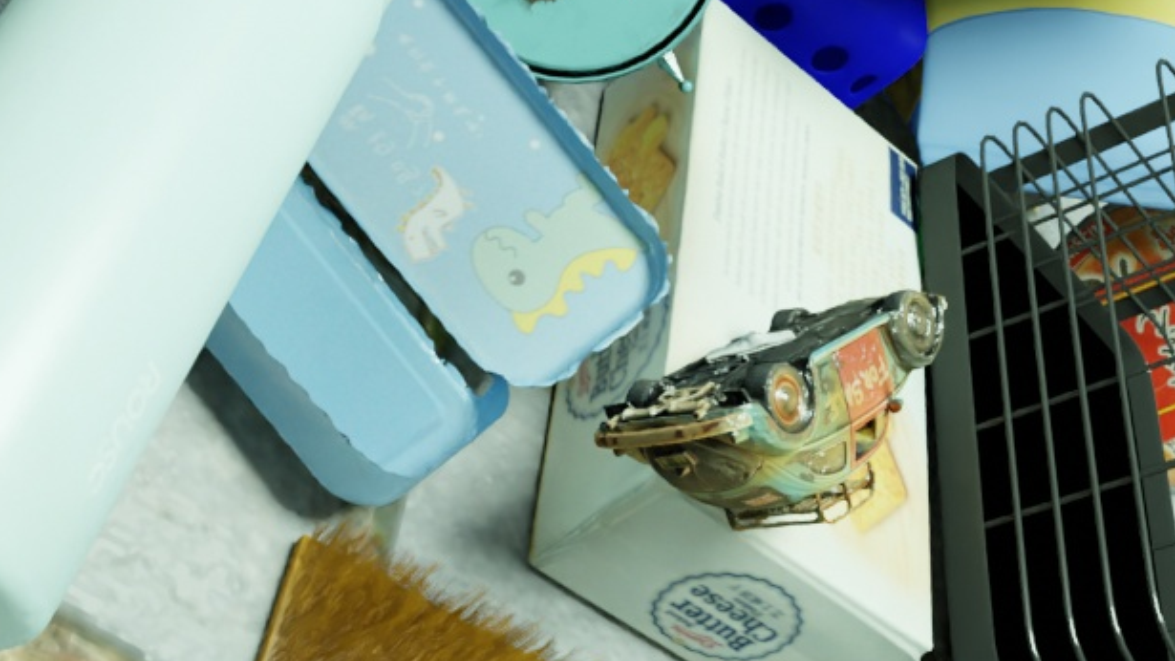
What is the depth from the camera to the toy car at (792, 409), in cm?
43.4
